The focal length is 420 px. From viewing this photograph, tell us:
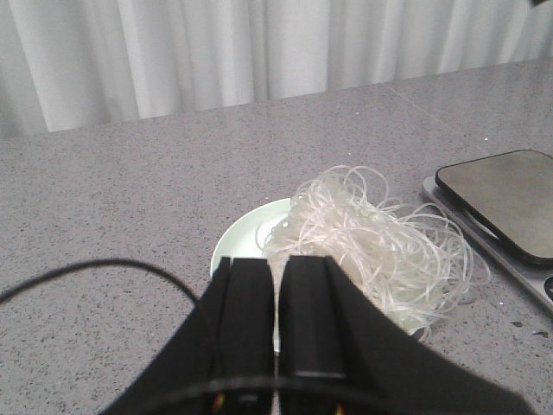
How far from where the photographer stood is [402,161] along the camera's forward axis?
51.8cm

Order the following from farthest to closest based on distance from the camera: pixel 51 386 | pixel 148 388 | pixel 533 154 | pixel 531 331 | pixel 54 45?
pixel 54 45, pixel 533 154, pixel 531 331, pixel 51 386, pixel 148 388

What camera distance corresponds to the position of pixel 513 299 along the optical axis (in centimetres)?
33.8

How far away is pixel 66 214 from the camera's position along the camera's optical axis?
0.446 meters

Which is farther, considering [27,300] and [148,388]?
[27,300]

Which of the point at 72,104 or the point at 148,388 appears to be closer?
the point at 148,388

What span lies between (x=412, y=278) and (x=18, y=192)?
0.431 meters

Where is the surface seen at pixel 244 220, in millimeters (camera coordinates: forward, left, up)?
(400, 31, -31)

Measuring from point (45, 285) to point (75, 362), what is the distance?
0.091 m

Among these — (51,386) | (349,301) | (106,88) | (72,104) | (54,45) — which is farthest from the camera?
(106,88)

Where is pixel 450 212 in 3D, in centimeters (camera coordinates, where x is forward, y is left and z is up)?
(40.3, -16.4, -2.3)

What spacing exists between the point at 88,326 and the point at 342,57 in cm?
55.7

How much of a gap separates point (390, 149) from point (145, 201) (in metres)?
0.306

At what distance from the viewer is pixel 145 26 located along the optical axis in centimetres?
56.8

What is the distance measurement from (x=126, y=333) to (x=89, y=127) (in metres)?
0.382

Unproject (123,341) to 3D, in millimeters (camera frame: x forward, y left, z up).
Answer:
(318, 114, -114)

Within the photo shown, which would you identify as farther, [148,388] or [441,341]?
[441,341]

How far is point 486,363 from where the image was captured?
0.969 ft

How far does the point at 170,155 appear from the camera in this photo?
542 mm

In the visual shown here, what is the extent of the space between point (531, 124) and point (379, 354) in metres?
0.628

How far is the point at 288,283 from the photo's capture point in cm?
10.5

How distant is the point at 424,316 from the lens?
0.292 m

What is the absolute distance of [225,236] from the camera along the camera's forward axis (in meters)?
0.381
